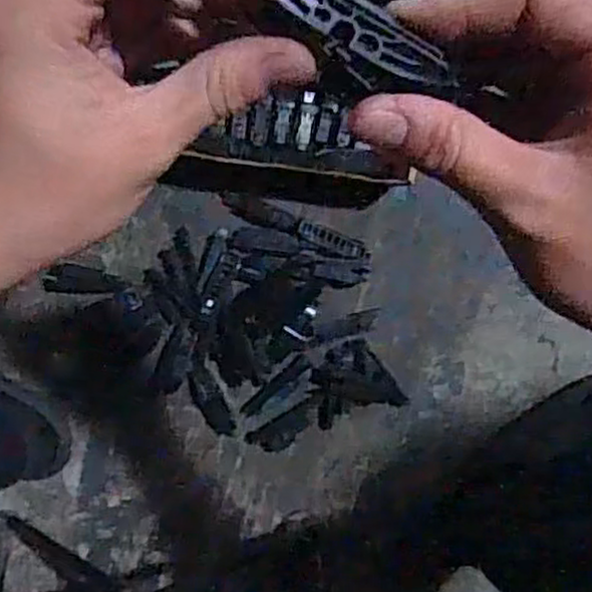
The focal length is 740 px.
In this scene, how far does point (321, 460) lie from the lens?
2.569 ft

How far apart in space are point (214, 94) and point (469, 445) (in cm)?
63.6

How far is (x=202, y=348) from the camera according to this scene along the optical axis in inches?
29.44

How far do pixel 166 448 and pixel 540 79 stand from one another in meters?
0.63

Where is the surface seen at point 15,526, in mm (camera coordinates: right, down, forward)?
(-288, 236, 750)

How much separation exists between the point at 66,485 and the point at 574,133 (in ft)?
2.22

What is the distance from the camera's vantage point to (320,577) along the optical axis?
2.622ft

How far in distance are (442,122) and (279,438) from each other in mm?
595

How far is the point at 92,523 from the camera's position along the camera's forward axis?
765 millimetres

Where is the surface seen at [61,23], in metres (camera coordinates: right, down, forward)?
(-0.062, -0.072, 0.192)

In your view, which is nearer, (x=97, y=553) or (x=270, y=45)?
(x=270, y=45)

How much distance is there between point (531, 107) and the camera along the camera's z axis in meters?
0.22

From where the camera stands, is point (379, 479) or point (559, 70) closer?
point (559, 70)

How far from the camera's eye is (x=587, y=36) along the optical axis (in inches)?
7.99

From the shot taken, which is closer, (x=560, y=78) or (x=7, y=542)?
(x=560, y=78)

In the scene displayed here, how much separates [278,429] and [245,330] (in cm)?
11.3

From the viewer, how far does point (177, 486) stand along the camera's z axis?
0.77 meters

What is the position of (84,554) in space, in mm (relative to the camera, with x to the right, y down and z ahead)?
(-221, 270, 765)

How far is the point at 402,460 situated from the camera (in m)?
0.79

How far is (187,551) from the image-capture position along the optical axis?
772 mm

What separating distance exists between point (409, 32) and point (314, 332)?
1.779 feet
